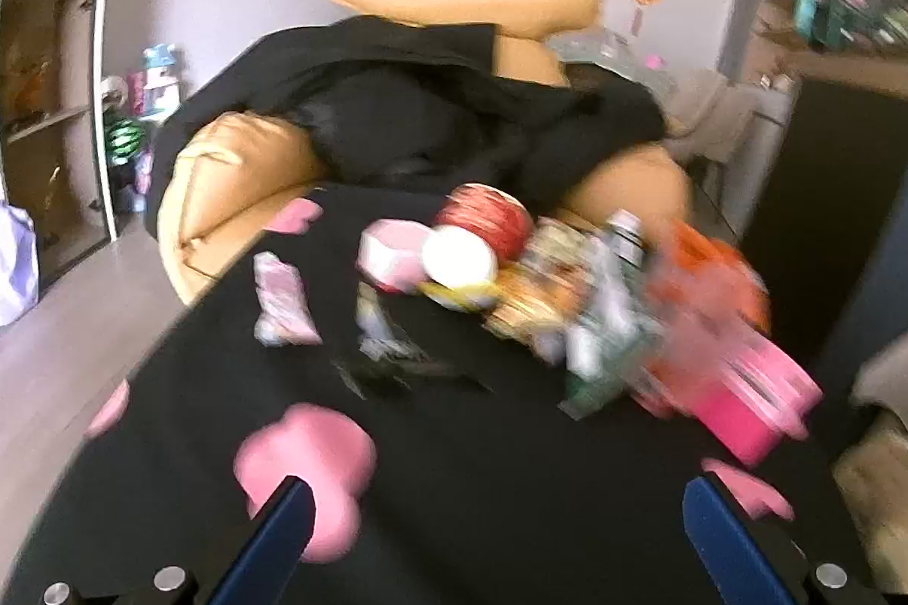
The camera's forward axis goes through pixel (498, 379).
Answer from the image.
Prompt: Express the location of the white lid relative to the camera as a 3D vector in inches, with the axes being x right, y down, z forward.
Response: [-1.0, -2.8, 12.5]

Prompt: Give me the signed offset of the red cup from the camera along each of the axes x right, y down, z forward, in inches.
Response: [-0.4, -3.7, 12.5]

